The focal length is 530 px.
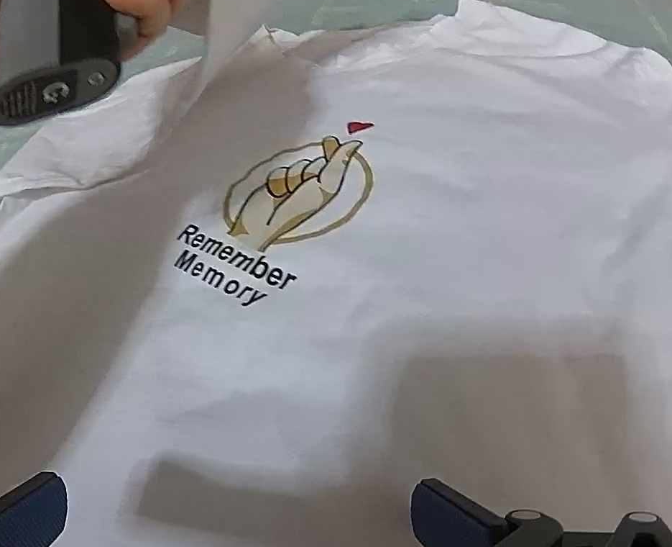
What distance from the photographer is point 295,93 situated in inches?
13.55

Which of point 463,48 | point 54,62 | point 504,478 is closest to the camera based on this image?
point 54,62

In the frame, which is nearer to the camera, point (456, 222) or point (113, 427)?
point (113, 427)

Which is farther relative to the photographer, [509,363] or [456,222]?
[456,222]

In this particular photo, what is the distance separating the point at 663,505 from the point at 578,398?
49 mm

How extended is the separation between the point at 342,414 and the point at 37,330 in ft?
0.568

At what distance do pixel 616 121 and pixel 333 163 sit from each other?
16.3 cm

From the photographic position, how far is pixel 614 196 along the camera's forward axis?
0.229 metres

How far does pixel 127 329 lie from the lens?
233 millimetres

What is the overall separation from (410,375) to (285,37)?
334 millimetres

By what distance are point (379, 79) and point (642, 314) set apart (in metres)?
0.219

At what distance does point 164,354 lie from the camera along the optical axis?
21.8cm

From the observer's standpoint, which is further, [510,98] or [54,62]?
[510,98]

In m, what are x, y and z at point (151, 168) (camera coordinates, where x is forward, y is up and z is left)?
(0.324, 0.069, 0.115)

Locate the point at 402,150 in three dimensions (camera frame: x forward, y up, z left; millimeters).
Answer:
(273, 64, -35)

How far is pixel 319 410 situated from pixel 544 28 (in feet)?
1.052

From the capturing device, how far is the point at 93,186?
12.93 inches

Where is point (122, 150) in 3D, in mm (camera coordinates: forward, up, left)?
(353, 91, 147)

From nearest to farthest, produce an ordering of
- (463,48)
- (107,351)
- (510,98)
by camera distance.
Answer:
(107,351) < (510,98) < (463,48)

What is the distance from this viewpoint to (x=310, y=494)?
0.546 feet

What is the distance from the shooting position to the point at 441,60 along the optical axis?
33.5 cm

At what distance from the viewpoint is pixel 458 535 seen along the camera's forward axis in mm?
104

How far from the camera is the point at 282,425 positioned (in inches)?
7.31
